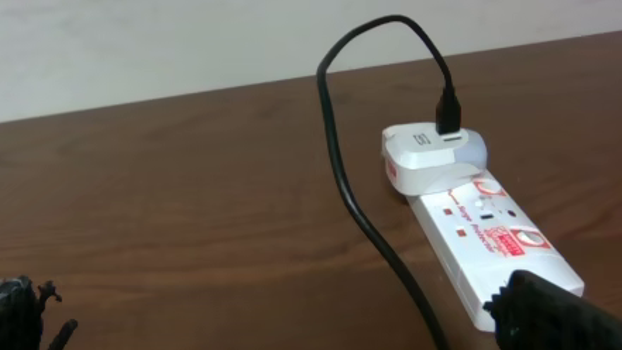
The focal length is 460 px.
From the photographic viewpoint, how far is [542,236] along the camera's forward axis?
31.8 centimetres

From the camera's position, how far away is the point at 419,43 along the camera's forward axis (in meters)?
0.618

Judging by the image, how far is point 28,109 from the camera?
58.7cm

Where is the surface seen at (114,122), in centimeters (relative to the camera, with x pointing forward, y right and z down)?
(57.6, -25.8, -6.9)

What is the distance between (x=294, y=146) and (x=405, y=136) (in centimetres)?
15.3

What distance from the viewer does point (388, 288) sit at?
318mm

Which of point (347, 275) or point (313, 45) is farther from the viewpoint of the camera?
point (313, 45)

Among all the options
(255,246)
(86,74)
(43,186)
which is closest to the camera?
(255,246)

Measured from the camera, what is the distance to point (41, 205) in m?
0.436

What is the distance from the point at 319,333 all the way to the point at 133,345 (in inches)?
4.83

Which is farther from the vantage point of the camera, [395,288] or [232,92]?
[232,92]

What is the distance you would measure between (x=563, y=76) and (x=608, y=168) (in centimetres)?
18.3

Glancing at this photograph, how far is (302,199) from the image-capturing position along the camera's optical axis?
0.405 metres

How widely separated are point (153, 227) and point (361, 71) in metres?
0.359

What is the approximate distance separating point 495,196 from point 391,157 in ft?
0.257

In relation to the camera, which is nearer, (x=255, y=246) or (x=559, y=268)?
(x=559, y=268)

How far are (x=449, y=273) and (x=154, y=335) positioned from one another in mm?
199

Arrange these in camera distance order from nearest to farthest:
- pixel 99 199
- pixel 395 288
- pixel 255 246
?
1. pixel 395 288
2. pixel 255 246
3. pixel 99 199

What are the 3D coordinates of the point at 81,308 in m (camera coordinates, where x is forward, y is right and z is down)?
(0.323, -0.169, 0.098)

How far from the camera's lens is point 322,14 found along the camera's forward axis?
577 millimetres

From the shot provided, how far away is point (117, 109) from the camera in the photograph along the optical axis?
61.1 cm

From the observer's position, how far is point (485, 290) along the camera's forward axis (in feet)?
0.918

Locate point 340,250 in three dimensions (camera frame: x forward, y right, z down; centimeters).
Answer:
(35.1, 2.1, 5.6)
